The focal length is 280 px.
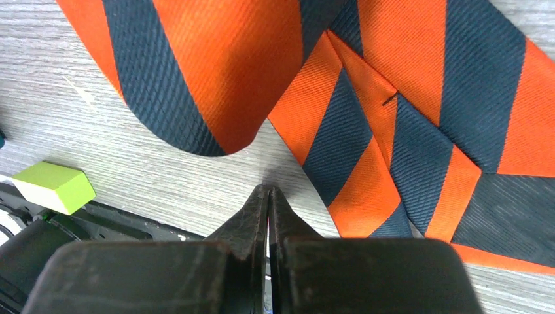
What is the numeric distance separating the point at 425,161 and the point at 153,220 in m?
0.20

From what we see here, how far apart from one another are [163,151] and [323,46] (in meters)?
0.11

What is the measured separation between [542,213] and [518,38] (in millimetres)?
64

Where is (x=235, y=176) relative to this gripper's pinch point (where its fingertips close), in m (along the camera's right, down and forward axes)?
(-0.018, -0.009, 0.005)

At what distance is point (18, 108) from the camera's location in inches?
7.75

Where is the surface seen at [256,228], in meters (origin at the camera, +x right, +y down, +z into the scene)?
(-0.006, 0.021, 0.089)

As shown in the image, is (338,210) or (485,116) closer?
(485,116)

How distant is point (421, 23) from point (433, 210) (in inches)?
2.75

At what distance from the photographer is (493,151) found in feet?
0.30

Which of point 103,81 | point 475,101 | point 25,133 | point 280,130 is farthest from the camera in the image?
point 25,133

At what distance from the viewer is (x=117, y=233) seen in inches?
9.14

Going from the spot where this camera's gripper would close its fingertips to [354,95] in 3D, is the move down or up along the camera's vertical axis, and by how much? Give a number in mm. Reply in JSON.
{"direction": "up", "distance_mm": 40}

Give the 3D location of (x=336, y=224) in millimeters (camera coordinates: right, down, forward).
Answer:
(30, 30, 134)

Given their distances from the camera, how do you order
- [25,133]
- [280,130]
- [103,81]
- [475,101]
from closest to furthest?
[475,101], [280,130], [103,81], [25,133]

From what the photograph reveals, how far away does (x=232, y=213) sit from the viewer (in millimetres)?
175

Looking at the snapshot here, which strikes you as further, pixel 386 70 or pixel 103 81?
pixel 103 81

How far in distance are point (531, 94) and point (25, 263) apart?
0.32m

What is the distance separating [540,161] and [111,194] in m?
0.25

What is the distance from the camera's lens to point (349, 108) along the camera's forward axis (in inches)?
3.94

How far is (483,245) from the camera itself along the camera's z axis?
4.47 inches

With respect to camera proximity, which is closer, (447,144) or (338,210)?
(447,144)

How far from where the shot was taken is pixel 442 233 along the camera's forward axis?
115mm

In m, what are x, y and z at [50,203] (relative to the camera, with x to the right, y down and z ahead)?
(-0.168, 0.033, 0.211)

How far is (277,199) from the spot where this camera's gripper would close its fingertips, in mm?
28

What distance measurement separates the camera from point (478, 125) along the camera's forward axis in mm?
91

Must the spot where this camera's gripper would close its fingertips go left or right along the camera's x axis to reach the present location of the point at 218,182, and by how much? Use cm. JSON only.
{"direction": "left", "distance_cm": 2.9}

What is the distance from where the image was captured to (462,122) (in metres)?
0.09
